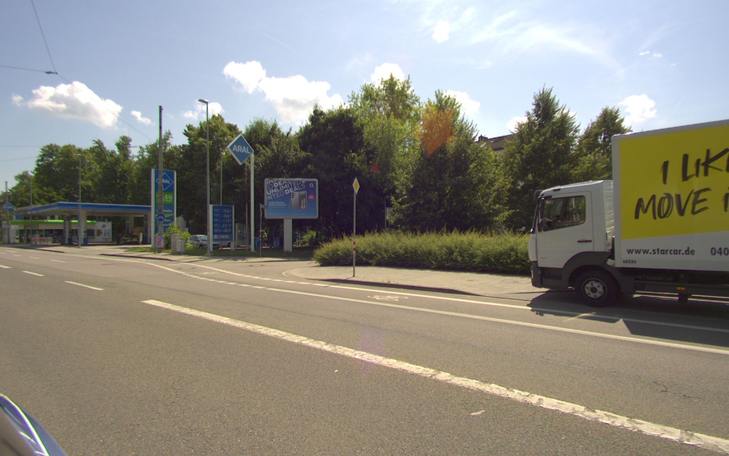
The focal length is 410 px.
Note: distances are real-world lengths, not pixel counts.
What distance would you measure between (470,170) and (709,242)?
14822 mm

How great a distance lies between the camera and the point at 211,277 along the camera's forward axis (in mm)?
14804

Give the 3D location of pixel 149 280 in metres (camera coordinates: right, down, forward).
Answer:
(-7.02, 1.66, 13.20)

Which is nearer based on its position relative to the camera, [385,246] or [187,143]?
[385,246]

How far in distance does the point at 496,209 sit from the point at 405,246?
679cm

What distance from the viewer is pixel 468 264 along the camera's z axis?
575 inches

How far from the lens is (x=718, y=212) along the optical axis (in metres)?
7.18

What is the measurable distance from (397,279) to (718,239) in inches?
305

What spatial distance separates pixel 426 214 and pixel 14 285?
1611 centimetres

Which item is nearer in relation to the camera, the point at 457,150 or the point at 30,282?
the point at 30,282

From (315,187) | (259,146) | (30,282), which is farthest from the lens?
(259,146)

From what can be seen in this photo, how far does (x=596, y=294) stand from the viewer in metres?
8.55

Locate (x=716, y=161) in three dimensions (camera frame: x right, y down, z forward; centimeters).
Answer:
(604, -111, 715)

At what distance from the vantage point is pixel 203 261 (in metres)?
25.0

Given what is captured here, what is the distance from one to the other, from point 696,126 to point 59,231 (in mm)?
89443

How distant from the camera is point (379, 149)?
32.3 meters

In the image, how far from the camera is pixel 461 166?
2109cm

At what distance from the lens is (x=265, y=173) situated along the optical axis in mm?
29796

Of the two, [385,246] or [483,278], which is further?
[385,246]

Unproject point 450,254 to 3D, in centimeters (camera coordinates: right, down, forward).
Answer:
(321, 95, 1528)

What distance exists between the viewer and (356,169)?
101ft

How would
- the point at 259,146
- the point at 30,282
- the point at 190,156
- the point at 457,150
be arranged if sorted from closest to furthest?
the point at 30,282, the point at 457,150, the point at 259,146, the point at 190,156

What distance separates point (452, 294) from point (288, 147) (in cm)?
2280
